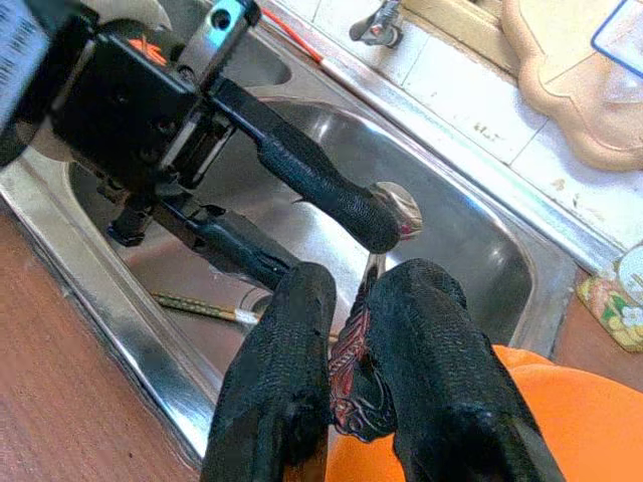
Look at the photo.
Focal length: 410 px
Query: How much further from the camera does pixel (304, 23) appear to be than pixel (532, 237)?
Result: Along the optical axis, pixel (304, 23) lies beyond pixel (532, 237) by 0.183 metres.
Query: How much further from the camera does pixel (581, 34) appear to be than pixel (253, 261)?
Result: Along the optical axis, pixel (581, 34) lies beyond pixel (253, 261) by 0.259 metres.
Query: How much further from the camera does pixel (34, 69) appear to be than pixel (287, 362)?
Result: Along the optical axis, pixel (34, 69) lies beyond pixel (287, 362) by 0.040 metres.
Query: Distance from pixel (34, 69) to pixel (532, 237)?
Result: A straight line from pixel (532, 237) to pixel (34, 69) would be 0.470 metres long.
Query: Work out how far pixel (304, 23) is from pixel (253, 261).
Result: Measured point to point, pixel (304, 23) and pixel (253, 261) are 0.582 metres apart.
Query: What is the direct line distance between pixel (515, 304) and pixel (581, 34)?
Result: Between pixel (515, 304) and pixel (581, 34), the distance is 0.300 metres.
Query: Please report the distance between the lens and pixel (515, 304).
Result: The z-distance from the camera to pixel (515, 304) is 0.377 metres.
